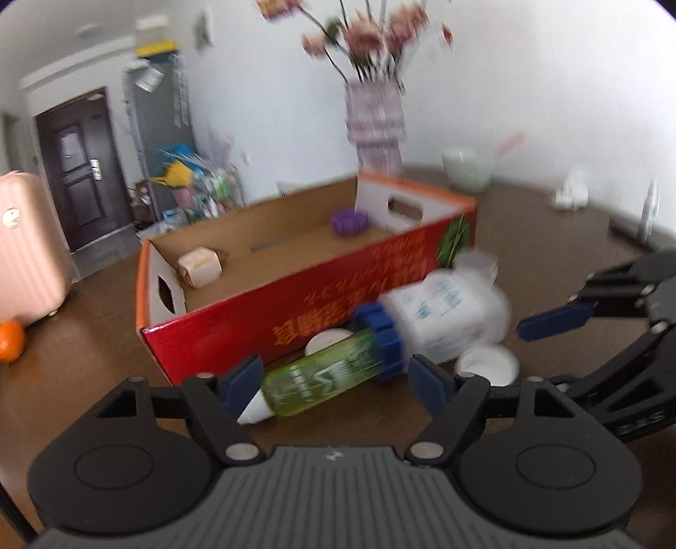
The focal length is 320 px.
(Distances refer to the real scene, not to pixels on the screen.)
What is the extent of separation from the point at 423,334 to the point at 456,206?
0.19m

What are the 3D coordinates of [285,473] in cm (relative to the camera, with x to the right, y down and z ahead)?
(-1.0, 3.7, 5.2)

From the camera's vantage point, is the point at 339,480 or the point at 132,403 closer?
the point at 339,480

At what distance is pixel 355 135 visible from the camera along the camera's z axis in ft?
2.12

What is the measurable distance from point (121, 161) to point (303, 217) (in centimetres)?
451.5

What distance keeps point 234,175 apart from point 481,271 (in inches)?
81.21

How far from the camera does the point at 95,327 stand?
1.029 ft

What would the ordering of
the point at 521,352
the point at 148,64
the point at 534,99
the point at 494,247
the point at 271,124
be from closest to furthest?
1. the point at 521,352
2. the point at 494,247
3. the point at 534,99
4. the point at 271,124
5. the point at 148,64

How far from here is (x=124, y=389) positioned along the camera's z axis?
0.257 ft

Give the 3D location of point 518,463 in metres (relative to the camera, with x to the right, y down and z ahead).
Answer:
(0.037, 0.037, 0.049)

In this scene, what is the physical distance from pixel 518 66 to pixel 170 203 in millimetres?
2949

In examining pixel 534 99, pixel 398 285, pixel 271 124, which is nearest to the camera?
pixel 398 285

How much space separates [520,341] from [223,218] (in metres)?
0.37

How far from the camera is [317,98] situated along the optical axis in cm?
110.0

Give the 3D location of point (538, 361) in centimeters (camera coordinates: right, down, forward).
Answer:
(15.5, 6.1, 20.1)

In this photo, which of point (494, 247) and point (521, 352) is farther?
point (494, 247)

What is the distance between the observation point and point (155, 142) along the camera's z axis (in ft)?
7.79

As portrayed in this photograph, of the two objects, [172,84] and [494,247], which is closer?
[494,247]

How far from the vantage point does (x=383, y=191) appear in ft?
1.41

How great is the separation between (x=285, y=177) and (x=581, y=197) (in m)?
1.34

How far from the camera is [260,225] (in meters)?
0.42

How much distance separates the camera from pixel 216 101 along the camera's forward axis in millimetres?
1871

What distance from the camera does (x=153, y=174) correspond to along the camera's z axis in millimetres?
2434
